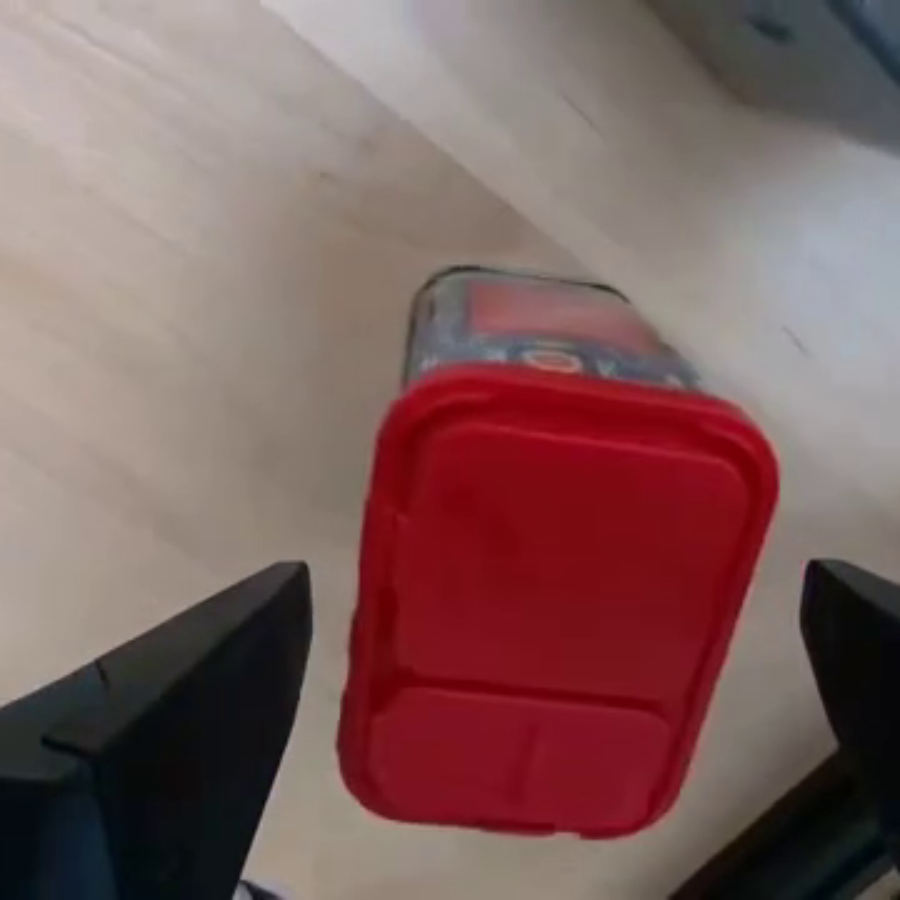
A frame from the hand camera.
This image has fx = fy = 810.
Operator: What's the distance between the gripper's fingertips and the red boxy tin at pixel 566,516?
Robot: 20 mm
